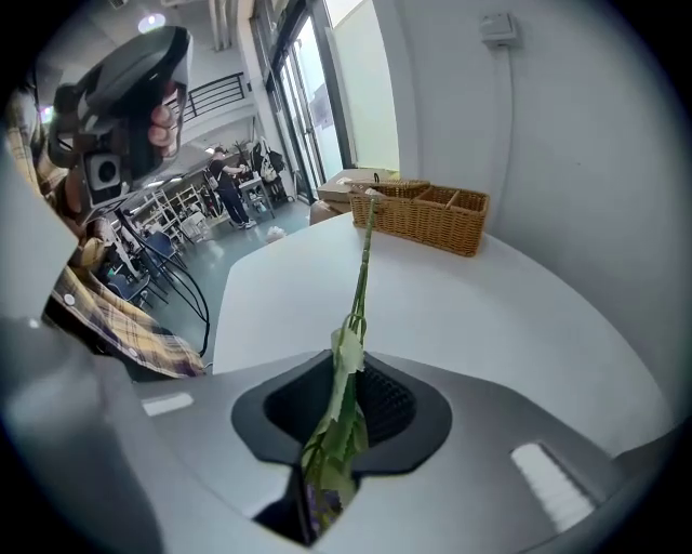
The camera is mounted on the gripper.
What's the depth to the point at (382, 163) (centimeters)?
=> 109.3
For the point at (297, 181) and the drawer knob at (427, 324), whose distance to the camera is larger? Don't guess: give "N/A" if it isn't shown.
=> N/A
Work out how far the point at (494, 339) is from the camera's viewpoint. (Unit: centimeters)
=> 16.0
Estimate the real-world distance between the point at (301, 183) and the desk at (477, 313). (Unit: centimeters)
Don't guess: give "N/A" if it isn't shown.
=> 386.4
